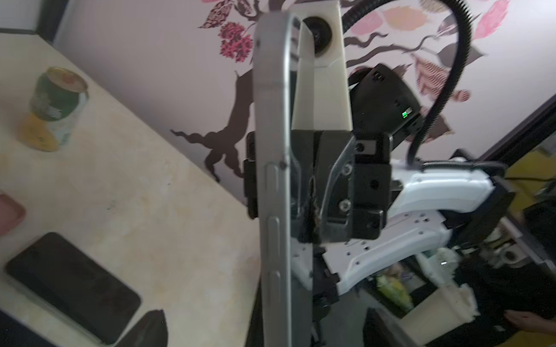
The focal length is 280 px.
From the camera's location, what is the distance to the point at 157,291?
1.341 feet

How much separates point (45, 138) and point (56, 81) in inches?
3.40

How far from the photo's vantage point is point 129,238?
0.43 meters

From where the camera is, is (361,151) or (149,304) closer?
(361,151)

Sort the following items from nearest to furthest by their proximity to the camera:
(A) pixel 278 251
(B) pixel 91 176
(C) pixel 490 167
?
(A) pixel 278 251
(C) pixel 490 167
(B) pixel 91 176

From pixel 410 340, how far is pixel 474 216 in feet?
1.42

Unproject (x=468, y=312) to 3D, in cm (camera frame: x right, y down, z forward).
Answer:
(45.0, 30.8, 71.2)

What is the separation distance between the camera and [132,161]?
55.7cm

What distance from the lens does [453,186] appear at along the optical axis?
38.2 centimetres

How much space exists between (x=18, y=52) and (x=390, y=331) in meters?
0.78

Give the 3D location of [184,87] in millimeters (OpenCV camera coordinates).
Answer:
(-244, -210, 722)

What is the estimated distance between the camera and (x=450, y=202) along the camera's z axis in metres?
0.40

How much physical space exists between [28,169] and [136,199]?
0.519 feet

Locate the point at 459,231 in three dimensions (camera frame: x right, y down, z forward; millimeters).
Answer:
(271, 80, 446)

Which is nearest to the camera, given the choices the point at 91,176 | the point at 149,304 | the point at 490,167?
the point at 149,304

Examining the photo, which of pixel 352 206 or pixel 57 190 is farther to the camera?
pixel 57 190

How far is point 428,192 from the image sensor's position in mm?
367

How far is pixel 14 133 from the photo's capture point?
41.5 cm

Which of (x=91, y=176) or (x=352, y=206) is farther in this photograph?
(x=91, y=176)

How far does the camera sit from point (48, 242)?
339mm

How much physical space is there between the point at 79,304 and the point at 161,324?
323 millimetres

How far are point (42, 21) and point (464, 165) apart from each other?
95.5 centimetres

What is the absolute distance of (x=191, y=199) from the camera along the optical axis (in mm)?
604
